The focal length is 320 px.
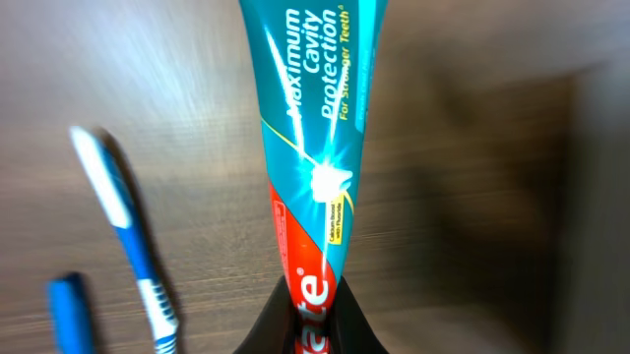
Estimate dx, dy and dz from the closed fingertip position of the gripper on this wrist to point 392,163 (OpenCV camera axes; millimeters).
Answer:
(40, -41, 66)

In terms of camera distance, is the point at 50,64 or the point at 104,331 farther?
the point at 104,331

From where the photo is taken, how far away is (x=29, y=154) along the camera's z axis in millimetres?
167

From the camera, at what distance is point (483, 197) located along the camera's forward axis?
0.164 metres

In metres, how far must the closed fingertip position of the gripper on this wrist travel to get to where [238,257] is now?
0.093

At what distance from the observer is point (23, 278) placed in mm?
186

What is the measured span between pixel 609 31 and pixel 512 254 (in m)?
0.114

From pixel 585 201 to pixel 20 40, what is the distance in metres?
0.292

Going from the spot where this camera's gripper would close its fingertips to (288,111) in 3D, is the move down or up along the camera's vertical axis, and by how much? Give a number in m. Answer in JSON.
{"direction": "up", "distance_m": 0.046}

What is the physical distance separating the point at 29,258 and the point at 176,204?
0.319 feet

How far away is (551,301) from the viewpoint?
0.178 m

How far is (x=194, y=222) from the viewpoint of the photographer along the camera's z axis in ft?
0.568

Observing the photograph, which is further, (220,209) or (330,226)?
(220,209)

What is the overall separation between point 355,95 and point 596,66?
15.5cm

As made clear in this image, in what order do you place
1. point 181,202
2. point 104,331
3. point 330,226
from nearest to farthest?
point 330,226 < point 181,202 < point 104,331

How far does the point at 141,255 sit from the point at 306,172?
0.490ft

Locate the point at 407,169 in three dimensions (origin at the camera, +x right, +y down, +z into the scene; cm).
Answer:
(4.6, -0.4, 16.2)

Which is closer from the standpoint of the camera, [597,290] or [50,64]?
[50,64]

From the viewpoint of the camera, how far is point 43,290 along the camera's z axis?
0.188 meters

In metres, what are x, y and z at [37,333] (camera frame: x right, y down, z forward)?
(-0.172, 0.096, 0.196)

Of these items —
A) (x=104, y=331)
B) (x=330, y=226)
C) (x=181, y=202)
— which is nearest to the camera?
(x=330, y=226)

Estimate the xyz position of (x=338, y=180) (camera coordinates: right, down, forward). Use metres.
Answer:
(0.004, 0.000, 0.061)

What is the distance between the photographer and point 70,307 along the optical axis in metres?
0.177

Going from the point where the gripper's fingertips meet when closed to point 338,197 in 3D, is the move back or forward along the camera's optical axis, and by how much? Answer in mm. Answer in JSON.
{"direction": "back", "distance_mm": 34}

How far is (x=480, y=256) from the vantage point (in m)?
0.173

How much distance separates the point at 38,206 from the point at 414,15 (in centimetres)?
21.9

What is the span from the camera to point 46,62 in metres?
0.154
